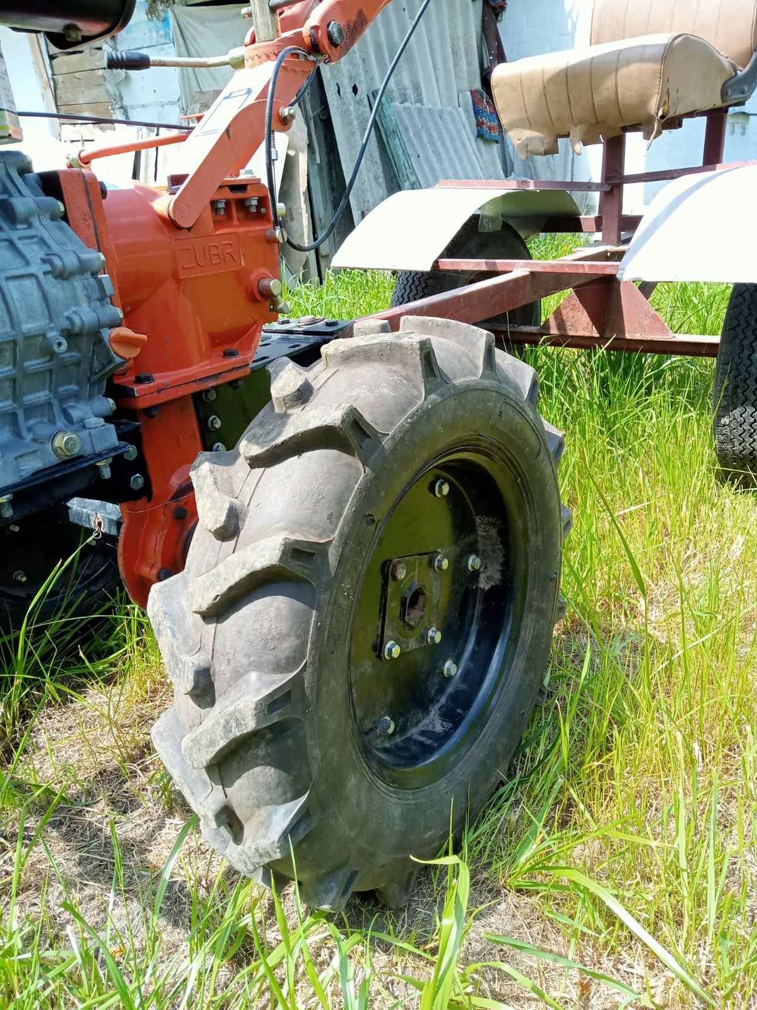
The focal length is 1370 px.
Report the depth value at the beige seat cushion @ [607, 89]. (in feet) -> 6.7 ft
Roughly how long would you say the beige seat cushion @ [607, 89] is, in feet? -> 1.2 ft
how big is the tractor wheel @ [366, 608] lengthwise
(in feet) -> 1.9 ft
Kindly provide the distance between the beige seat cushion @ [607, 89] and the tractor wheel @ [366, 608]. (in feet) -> 3.4 ft
